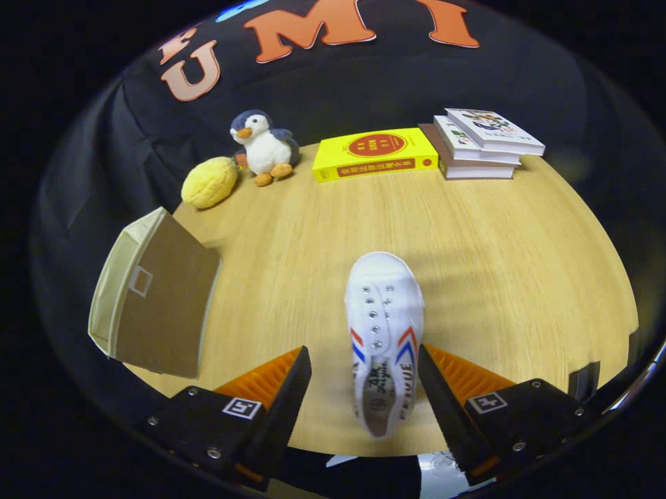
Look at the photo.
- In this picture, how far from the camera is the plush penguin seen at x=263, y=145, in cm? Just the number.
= 48.7
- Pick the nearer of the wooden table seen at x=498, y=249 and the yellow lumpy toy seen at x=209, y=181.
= wooden table
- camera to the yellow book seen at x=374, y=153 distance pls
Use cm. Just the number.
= 44.6
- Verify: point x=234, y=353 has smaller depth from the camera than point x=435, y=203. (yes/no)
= yes
